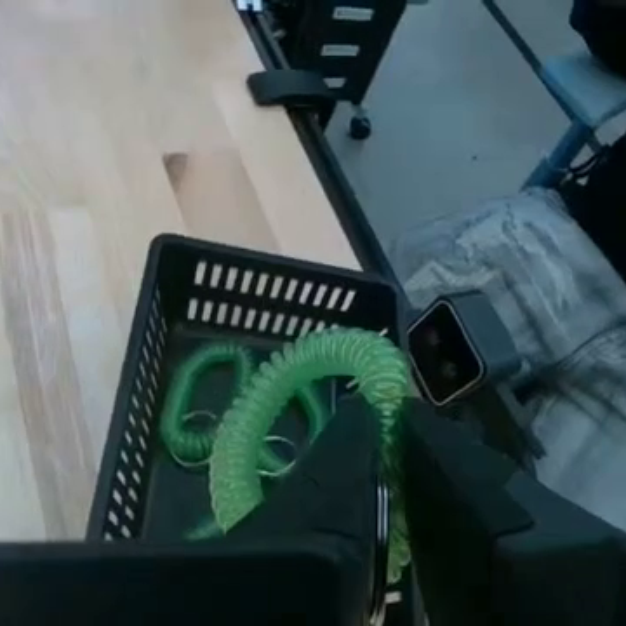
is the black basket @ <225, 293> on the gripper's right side No.
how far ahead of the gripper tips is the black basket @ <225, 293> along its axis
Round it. 15 centimeters.
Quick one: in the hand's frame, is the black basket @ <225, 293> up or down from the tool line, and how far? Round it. 2 centimeters down.
